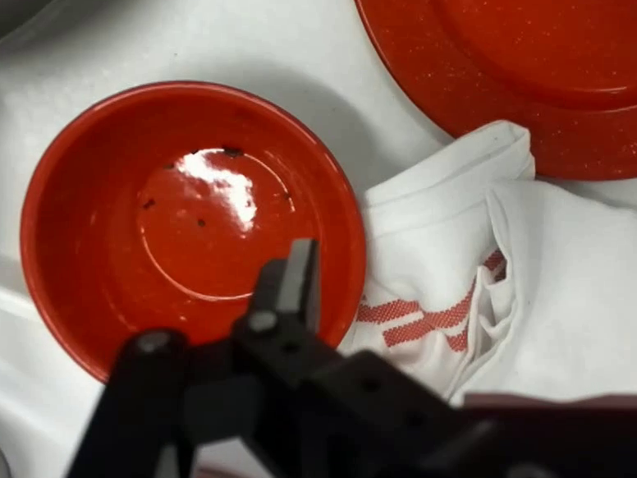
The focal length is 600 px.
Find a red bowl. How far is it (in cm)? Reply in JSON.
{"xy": [187, 179], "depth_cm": 33.0}
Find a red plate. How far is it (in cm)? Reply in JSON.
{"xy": [617, 23], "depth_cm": 31.3}
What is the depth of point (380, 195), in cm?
29.2
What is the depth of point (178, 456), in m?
0.089
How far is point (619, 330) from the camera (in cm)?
34.5
